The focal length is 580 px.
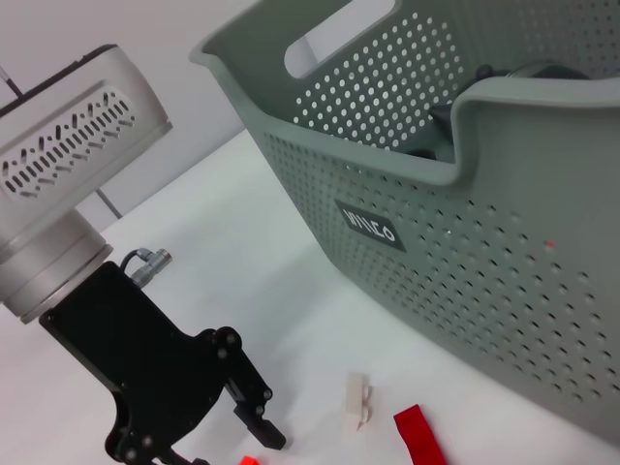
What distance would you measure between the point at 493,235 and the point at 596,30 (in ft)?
0.95

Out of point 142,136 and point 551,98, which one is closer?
point 551,98

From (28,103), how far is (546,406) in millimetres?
267

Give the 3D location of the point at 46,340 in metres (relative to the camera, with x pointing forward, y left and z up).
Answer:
(0.607, 0.276, -0.107)

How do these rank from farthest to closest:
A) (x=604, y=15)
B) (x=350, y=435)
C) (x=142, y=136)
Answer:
(x=604, y=15) > (x=350, y=435) > (x=142, y=136)

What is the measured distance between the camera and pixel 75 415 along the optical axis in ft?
1.59

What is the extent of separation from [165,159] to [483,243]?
0.62 metres

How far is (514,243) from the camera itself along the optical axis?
211 millimetres

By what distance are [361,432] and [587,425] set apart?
0.12m

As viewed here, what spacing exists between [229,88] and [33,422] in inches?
13.64

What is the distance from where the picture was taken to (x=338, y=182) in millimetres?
303

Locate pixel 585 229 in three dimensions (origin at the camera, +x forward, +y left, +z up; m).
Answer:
(0.176, -0.080, 0.002)

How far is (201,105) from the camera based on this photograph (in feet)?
2.57

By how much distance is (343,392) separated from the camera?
36.6cm

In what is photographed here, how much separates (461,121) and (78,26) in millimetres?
631

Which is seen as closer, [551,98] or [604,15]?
[551,98]

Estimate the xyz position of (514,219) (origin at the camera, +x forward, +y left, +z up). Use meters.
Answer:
(0.201, -0.068, 0.006)

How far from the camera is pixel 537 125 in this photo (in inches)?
6.22

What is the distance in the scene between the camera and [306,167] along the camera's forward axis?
1.094 ft

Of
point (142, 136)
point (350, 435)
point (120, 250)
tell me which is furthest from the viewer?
point (120, 250)

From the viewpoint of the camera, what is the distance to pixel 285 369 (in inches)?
16.04

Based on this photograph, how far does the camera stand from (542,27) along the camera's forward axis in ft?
1.51

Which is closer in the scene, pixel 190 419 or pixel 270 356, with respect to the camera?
pixel 190 419
